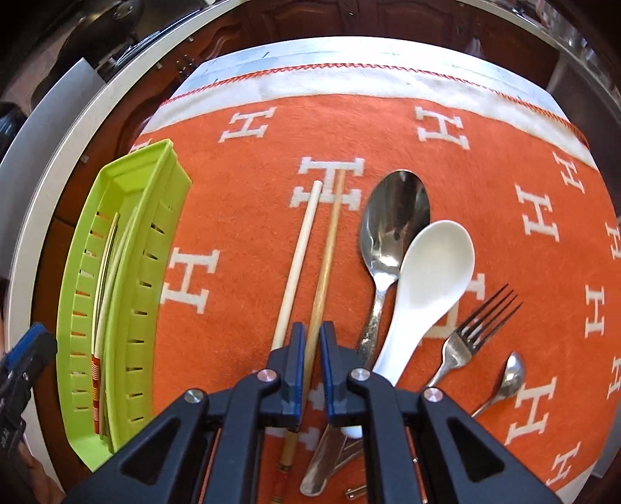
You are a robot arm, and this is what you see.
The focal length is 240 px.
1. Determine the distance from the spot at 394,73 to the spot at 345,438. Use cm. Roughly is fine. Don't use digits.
thirty-two centimetres
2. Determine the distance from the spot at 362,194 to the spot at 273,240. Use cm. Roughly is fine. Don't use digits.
six centimetres
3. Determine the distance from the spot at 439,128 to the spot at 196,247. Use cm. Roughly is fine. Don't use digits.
twenty-two centimetres
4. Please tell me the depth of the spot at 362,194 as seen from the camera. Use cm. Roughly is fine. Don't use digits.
fifteen centimetres
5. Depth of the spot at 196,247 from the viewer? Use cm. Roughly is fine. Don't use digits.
sixteen centimetres
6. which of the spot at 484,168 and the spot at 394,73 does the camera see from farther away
the spot at 394,73
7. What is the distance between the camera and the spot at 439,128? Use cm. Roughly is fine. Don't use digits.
fifteen centimetres
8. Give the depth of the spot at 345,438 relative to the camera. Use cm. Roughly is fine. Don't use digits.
ten centimetres
